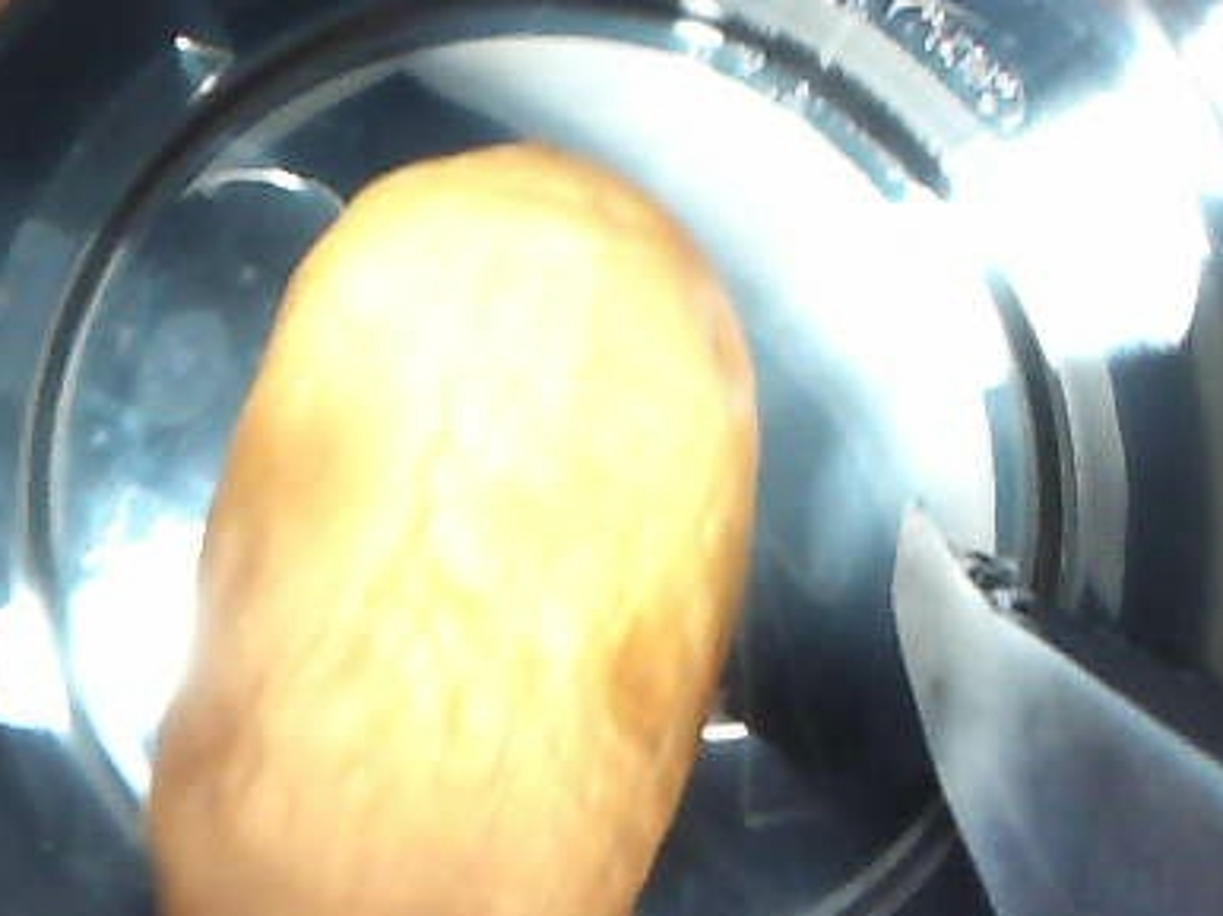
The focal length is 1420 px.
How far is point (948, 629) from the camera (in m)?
0.108
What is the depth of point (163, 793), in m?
0.085
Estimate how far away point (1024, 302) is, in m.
0.180
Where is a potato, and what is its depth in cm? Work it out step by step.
Position in the image: (476, 556)
Endpoints: (204, 548), (711, 689)
Span in the image = sqrt((711 - 204)**2 + (689 - 548)**2) = 526 px
Real span ~ 4.3 cm
Distance from the camera = focal length * real span / span in the image = 1420 * 4.3 / 526 = 11.6 cm
